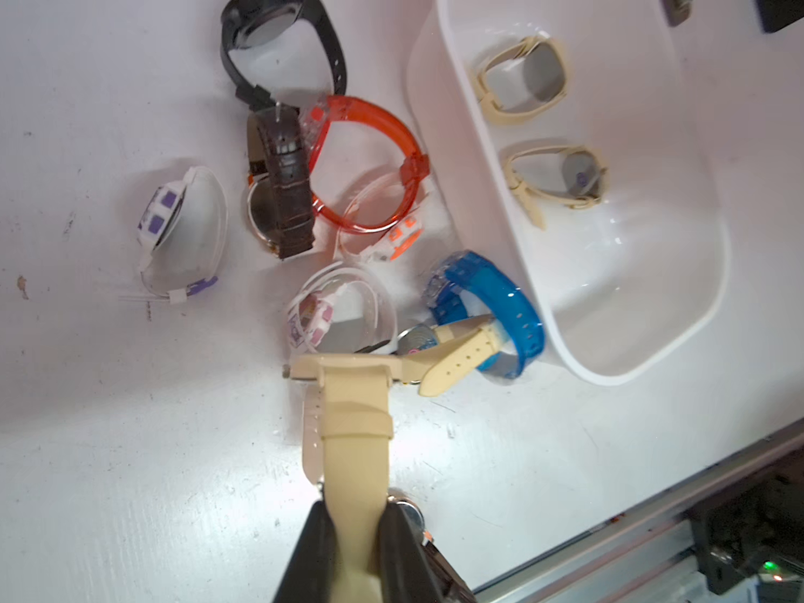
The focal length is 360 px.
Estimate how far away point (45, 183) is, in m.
0.180
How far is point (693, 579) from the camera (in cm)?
30.3
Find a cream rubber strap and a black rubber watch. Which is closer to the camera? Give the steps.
Cream rubber strap: pixel (522, 190), depth ~ 25.7 cm
Black rubber watch: pixel (252, 30), depth ~ 18.6 cm
Comparison: 18.6 < 25.7
Closer: black rubber watch
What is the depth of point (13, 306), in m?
0.175
